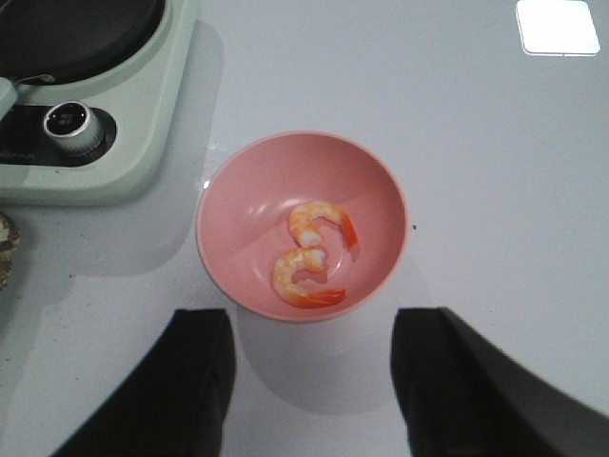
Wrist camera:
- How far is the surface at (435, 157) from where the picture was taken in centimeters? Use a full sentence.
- From the lens, the surface at (435, 157) is about 38.4 centimetres away.
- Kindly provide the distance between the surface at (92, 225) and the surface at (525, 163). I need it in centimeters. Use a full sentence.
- Going straight from the surface at (92, 225) to the surface at (525, 163) covers 34.6 centimetres.
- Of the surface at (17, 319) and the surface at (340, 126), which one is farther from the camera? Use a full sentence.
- Between the surface at (340, 126) and the surface at (17, 319), the one lying at greater depth is the surface at (340, 126).
